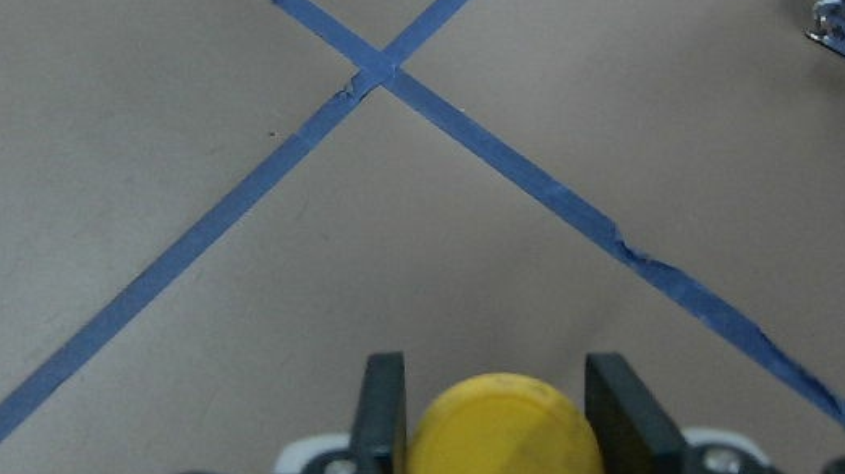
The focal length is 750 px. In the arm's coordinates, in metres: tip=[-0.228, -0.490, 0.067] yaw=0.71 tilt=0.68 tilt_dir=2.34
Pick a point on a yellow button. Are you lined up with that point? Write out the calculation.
Yellow button: pixel (504, 453)
Where the gripper would land, going straight down: (497, 400)
Offset right in the picture ≈ 0.000 m
Offset up in the picture ≈ -0.013 m
Picture right, in the arm's axes = (cos(yaw), sin(yaw)) = (cos(0.71), sin(0.71)) = (0.758, 0.652)
Picture up, in the arm's axes = (-sin(yaw), cos(yaw)) = (-0.652, 0.758)
Move = offset right × picture right + offset up × picture up = 0.000 × (0.758, 0.652) + (-0.013) × (-0.652, 0.758) = (0.008, -0.010) m
Target = tip + move = (-0.228, -0.490) + (0.008, -0.010) = (-0.220, -0.500) m
Length of the move = √(0.008² + (-0.010)²) = 0.013 m
Lined up (within 0.02 m)? 0.013 < 0.02, so yes
